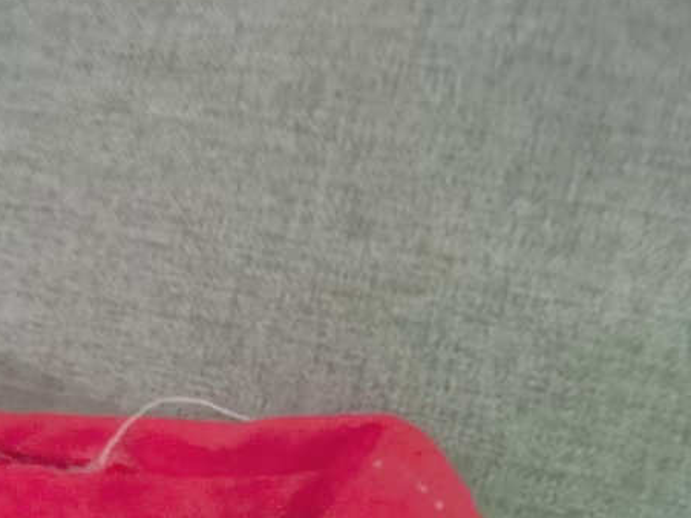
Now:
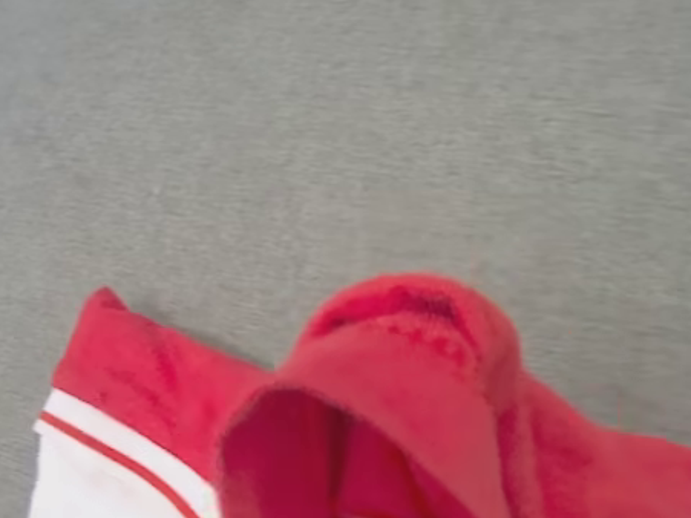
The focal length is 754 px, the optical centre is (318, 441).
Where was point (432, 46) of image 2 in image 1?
out of view
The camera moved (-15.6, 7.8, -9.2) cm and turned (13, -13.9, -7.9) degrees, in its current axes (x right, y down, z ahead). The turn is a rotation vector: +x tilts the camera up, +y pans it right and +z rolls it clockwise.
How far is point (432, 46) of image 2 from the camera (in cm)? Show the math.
In image 1: out of view, so can't triangulate
Estimated depth ≈ 28.3 cm
